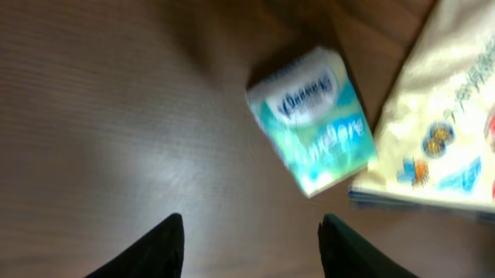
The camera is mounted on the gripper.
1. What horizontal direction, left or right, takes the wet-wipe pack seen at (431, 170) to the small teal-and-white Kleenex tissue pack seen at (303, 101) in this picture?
left
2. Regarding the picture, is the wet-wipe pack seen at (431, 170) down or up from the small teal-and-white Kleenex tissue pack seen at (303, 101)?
down
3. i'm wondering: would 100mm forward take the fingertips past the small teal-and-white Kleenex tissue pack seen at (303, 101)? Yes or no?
yes
